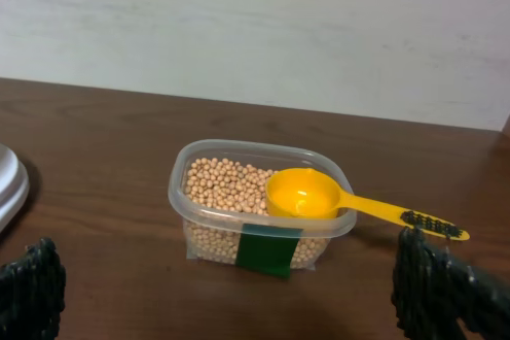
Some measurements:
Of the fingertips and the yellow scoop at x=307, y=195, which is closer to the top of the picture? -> The yellow scoop at x=307, y=195
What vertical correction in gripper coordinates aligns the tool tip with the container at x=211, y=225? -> Down 0.084m
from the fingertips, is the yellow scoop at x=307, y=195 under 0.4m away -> Yes
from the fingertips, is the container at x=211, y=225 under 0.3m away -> Yes
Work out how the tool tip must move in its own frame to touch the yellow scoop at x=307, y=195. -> Right 0.079m, down 0.092m and forward 0.192m
